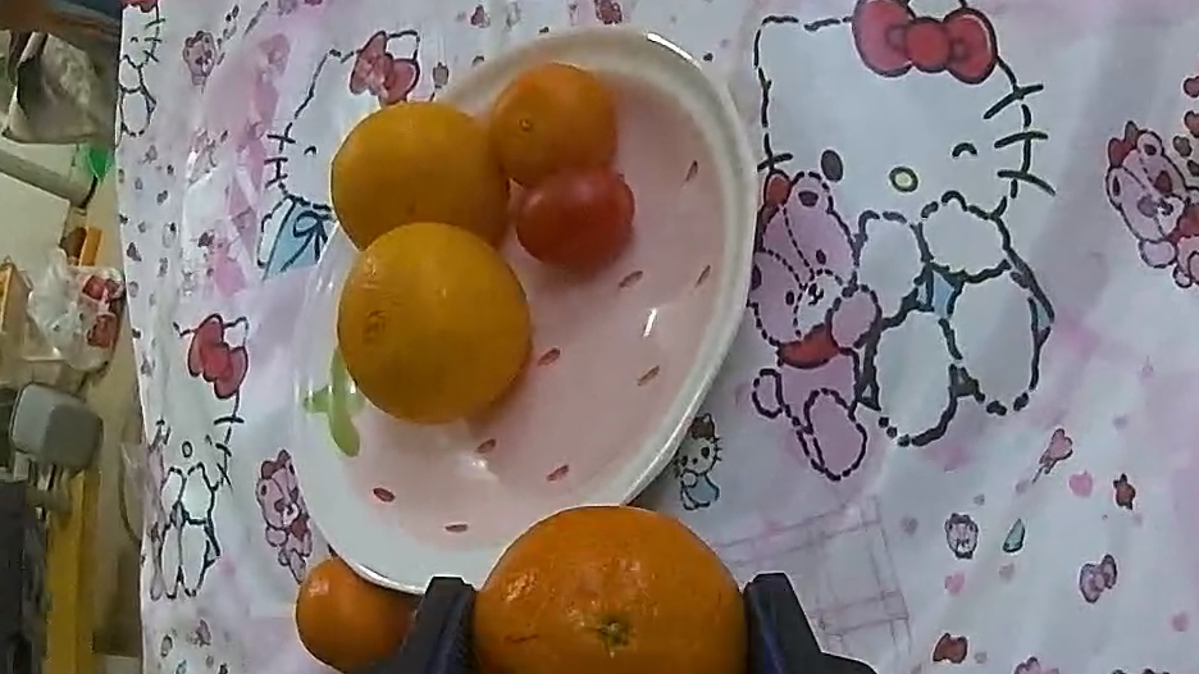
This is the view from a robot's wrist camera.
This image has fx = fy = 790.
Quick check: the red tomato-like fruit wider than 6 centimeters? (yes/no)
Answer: no
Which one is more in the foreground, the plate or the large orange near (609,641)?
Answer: the large orange
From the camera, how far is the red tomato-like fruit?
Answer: 23.6 centimeters
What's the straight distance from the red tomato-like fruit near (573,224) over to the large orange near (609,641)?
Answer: 15.5 centimeters
